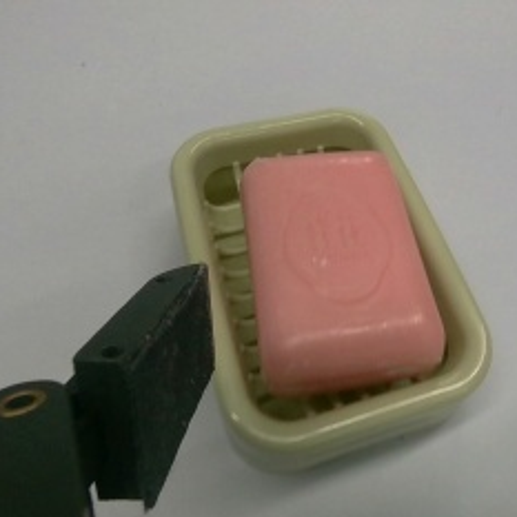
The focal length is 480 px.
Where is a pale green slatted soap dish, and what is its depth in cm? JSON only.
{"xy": [289, 433], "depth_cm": 13.1}
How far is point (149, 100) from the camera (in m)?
0.233
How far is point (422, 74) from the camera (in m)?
0.257
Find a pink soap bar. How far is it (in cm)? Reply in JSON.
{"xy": [349, 320], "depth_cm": 13.7}
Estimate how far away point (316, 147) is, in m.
0.196
